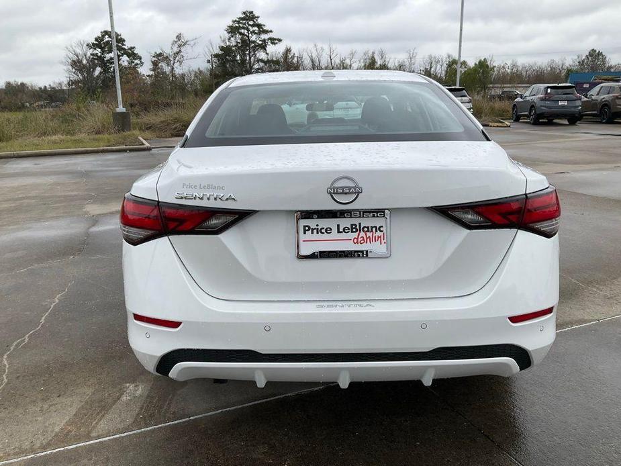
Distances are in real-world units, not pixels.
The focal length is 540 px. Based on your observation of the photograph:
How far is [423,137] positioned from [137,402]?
6.43 feet

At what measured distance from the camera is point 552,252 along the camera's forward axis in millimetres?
2201

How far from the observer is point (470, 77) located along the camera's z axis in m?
43.9

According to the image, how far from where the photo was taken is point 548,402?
8.91 ft

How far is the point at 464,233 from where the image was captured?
2.05m

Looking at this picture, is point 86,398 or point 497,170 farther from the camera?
point 86,398

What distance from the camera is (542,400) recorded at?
274 centimetres

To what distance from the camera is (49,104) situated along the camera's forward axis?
3078 centimetres

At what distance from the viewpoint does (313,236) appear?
202 cm

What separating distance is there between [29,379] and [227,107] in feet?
6.27

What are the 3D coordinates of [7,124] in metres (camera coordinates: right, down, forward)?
(-12.09, -4.33, 21.48)

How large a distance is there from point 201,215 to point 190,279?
0.87 ft

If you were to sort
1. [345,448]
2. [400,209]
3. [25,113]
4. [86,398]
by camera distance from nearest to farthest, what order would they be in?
1. [400,209]
2. [345,448]
3. [86,398]
4. [25,113]

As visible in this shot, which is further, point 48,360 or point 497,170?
point 48,360

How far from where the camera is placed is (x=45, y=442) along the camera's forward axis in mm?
2484

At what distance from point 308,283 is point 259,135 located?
33.1 inches

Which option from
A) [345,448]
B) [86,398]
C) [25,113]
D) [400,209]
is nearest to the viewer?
[400,209]

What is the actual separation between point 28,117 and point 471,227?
24902 mm

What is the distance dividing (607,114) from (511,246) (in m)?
27.2

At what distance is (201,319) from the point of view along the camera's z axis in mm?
2078

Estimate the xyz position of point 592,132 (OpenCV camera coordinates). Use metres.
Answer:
(10.67, -3.80, 20.36)

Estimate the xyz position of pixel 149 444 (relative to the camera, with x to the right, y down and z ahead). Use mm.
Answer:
(-733, 961, 2449)
